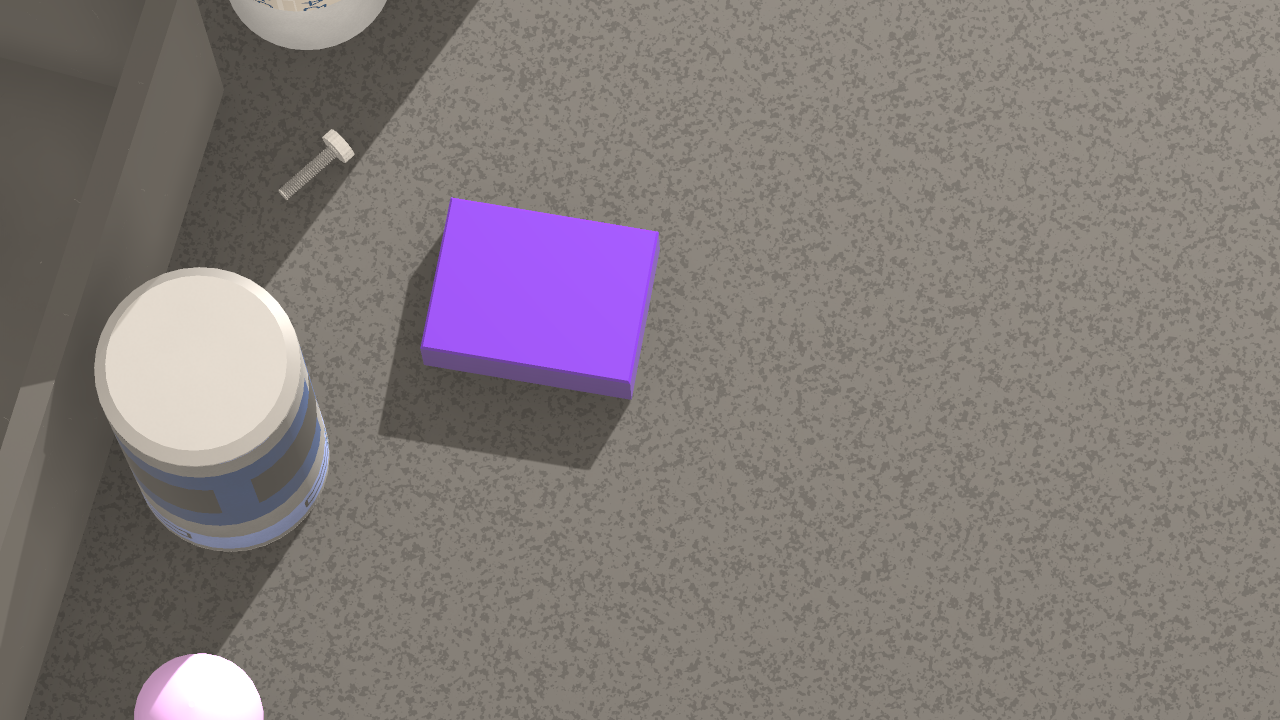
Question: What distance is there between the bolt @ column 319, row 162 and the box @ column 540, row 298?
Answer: Roughly 10 cm.

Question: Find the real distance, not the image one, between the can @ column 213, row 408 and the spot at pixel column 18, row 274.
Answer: About 17 cm apart.

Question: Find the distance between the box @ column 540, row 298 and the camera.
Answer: Close to 173 cm.

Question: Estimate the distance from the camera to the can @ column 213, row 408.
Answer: The depth is 161 cm.

